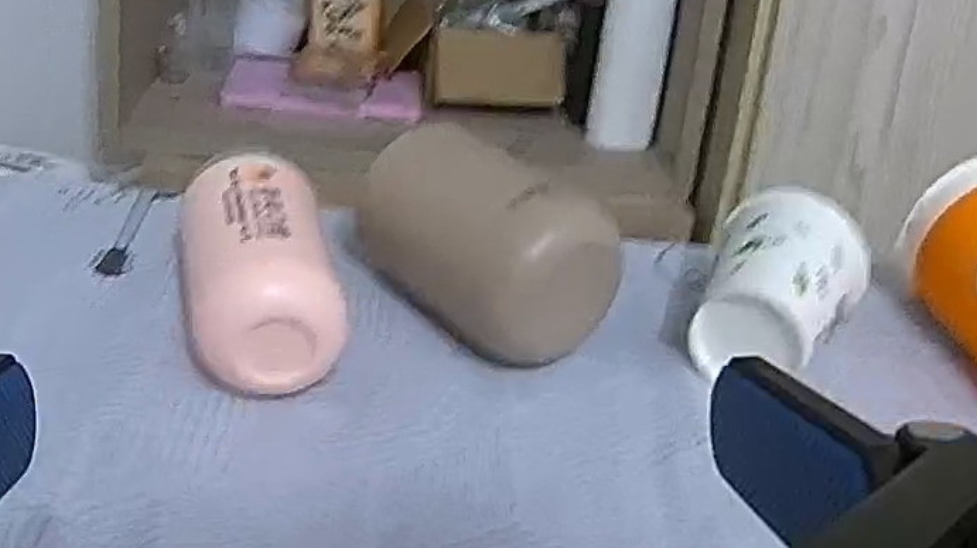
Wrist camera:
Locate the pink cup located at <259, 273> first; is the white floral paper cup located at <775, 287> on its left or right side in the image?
right
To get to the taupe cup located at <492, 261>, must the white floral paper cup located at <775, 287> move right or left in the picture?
left
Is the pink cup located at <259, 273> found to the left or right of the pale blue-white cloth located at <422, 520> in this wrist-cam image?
left
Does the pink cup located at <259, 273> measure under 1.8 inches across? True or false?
false
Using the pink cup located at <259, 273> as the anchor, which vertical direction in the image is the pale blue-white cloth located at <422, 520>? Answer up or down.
down
